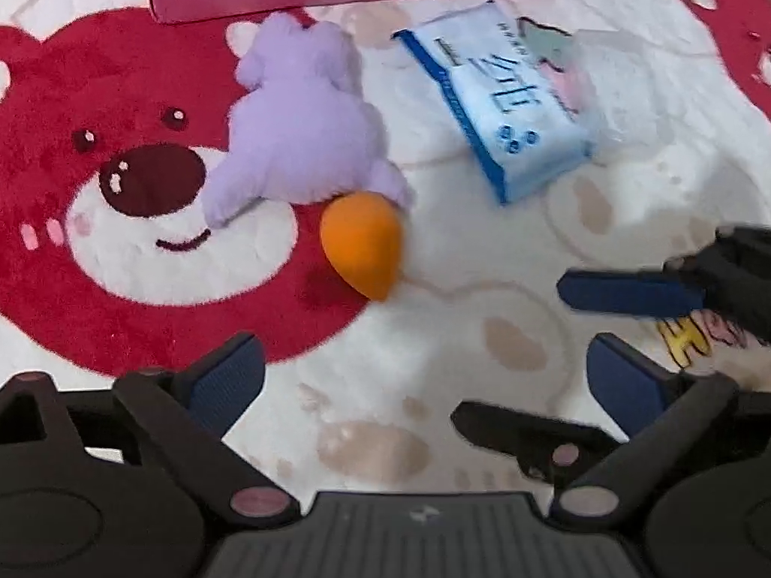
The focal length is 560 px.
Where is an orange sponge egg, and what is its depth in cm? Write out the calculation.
Position in the image: (362, 224)
Endpoints: (357, 291), (364, 192)
Span in pixels = √((364 - 357)² + (291 - 192)²) = 99 px
Real span ≈ 4.9 cm
Depth = focal length × real span / span in pixels = 560 × 4.9 / 99 = 27.7 cm
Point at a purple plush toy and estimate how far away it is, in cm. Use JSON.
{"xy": [308, 139], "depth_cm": 26.4}
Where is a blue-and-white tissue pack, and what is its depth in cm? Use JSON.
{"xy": [525, 136], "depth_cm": 32.7}
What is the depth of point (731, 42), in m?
0.460
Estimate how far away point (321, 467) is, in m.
0.250
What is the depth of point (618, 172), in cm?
36.7
